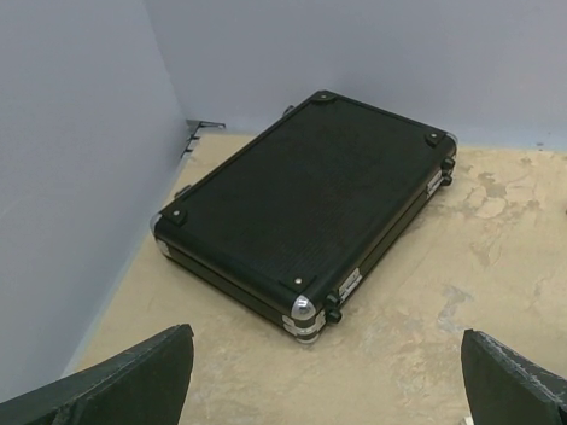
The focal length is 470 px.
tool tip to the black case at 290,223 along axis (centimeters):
25.1
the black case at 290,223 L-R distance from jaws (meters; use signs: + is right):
-0.051
